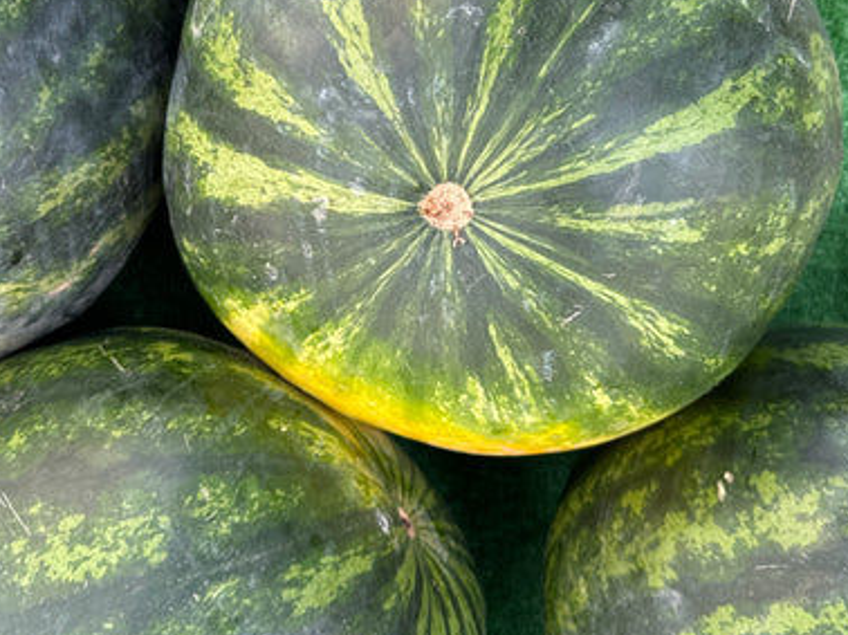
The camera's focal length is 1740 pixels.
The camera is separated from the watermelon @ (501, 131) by 23.7 inches.
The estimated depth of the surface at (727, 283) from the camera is 24.4 inches.
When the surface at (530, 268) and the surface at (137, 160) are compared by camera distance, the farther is the surface at (137, 160).
